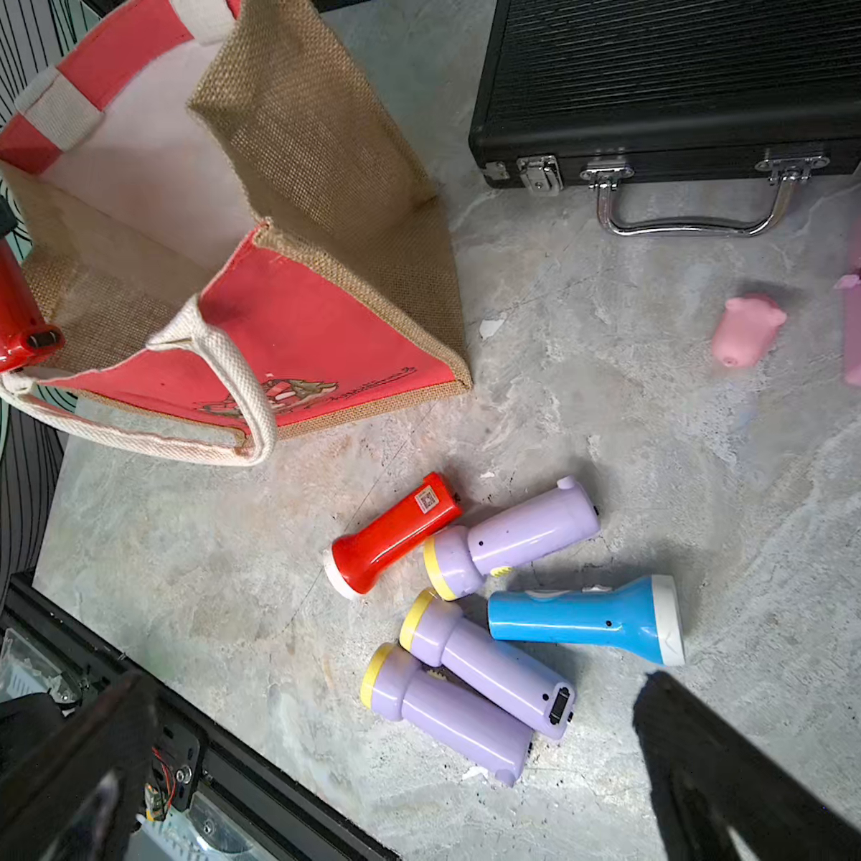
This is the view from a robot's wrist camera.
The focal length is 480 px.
> To line the tool tip up with the soft woven off-white handle, do you move up or down in the image?
up
> from the fingertips, is the bag at (316, 321) under 50 centimetres away
Yes or no?
Yes.
> Right or left: which way to slide the gripper toward the red flashlight at (364, 551)?
left
> Along the approach direction, how far is the red flashlight at (364, 551) past the fingertips (centimeters)? No need to be exact. Number only.
24
> Tell me the distance from the viewpoint to the soft woven off-white handle. Give it in centimeters. No need to be exact. Number only.
22
> how far is the soft woven off-white handle off the gripper centerline, left or right (centimeters)? No need to be exact. Number only. Count right as positive.
-9
